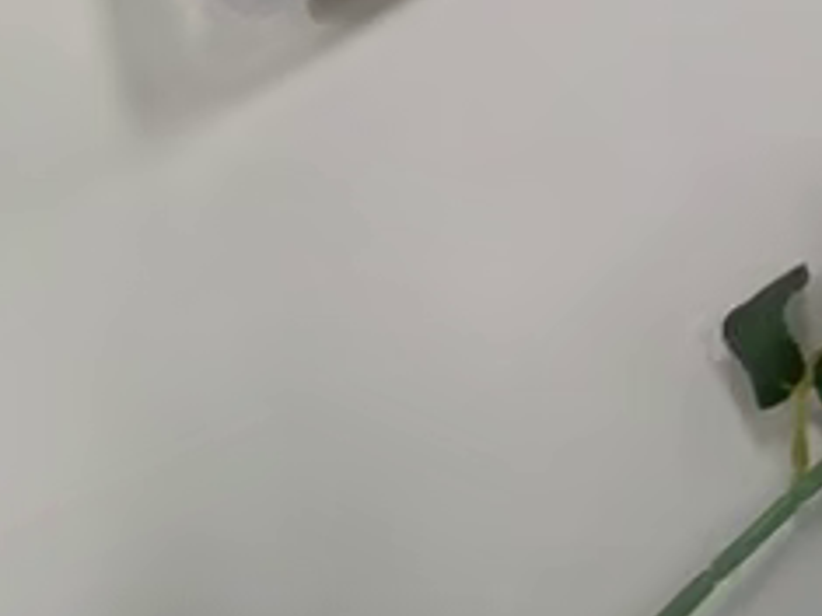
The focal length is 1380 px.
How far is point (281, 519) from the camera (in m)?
0.44
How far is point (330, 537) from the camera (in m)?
0.42
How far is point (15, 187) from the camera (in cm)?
64.3
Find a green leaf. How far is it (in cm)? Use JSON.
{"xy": [760, 334], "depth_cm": 38.8}
